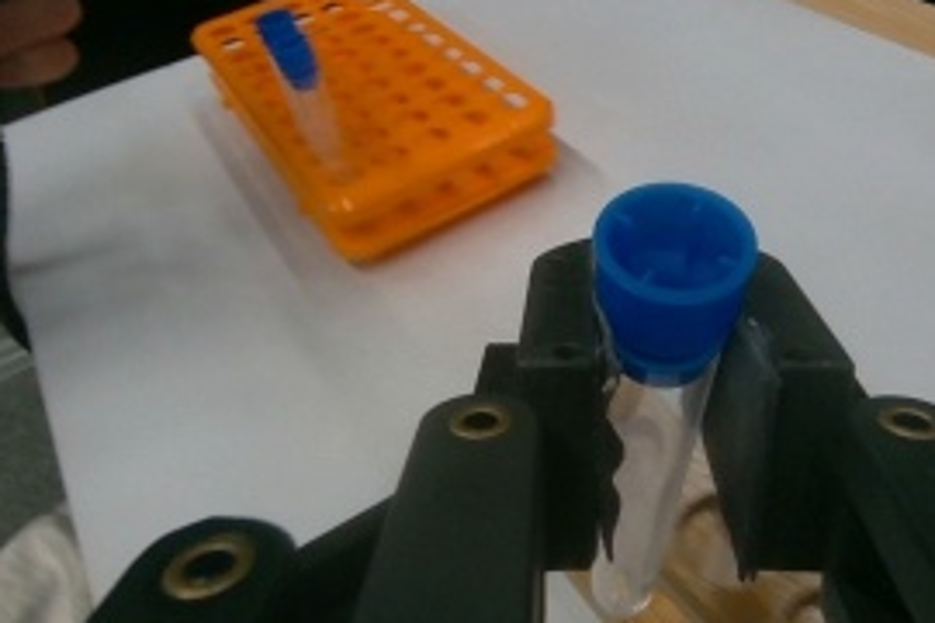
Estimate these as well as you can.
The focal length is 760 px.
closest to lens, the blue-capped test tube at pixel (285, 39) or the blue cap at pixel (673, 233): the blue cap
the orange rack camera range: 37.3 centimetres
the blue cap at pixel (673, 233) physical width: 1.5 centimetres
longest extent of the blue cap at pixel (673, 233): 2.1 centimetres
